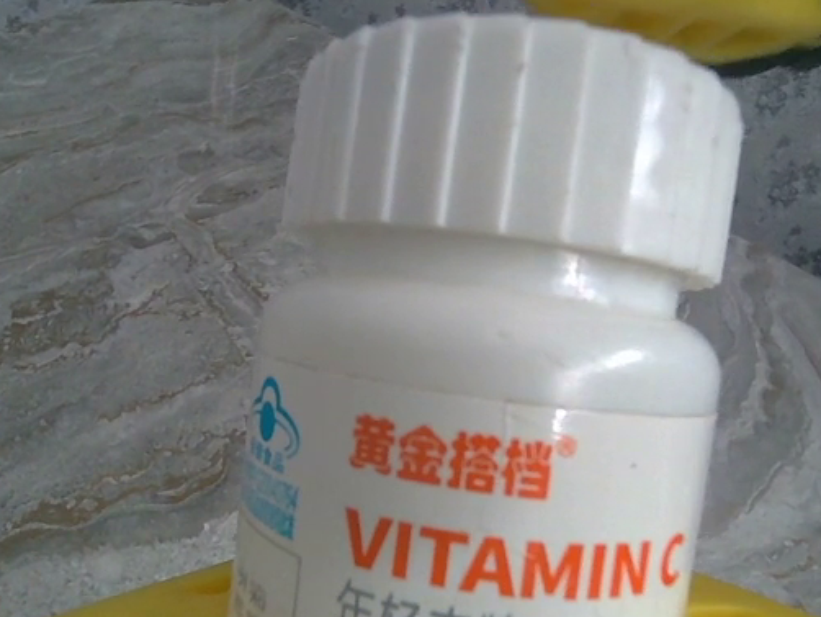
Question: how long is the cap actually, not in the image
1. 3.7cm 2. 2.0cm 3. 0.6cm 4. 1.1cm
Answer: 1.

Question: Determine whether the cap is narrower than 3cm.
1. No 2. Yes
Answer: 2.

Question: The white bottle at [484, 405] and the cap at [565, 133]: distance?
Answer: 1.9cm.

